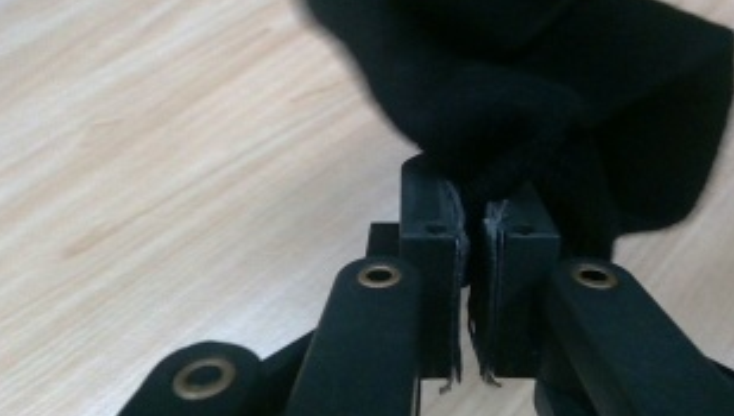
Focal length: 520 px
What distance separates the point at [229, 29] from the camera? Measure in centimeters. ~29.5 cm
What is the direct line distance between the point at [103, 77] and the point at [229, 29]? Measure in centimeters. ~7.2 cm
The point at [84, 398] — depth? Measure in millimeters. ~189 mm
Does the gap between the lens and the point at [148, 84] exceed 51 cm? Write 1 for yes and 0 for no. 0
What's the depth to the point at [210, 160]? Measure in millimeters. ~242 mm
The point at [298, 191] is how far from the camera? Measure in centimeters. ~22.4 cm
